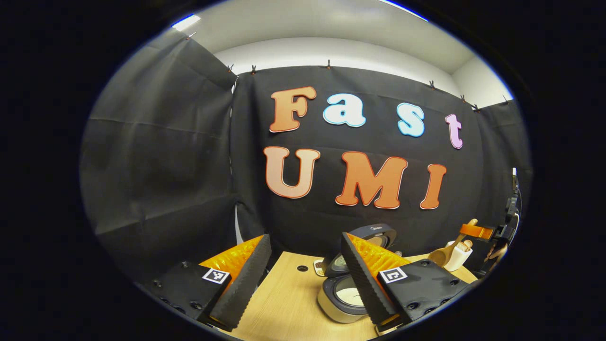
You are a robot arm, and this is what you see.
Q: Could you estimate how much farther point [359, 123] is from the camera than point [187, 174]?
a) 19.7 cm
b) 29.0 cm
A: a)
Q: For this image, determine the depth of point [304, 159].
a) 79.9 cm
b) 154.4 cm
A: a)
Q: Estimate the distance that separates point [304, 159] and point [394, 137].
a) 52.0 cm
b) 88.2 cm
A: a)
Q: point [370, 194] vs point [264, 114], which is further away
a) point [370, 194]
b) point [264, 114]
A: b)
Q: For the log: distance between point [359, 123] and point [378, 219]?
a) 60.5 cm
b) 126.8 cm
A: a)
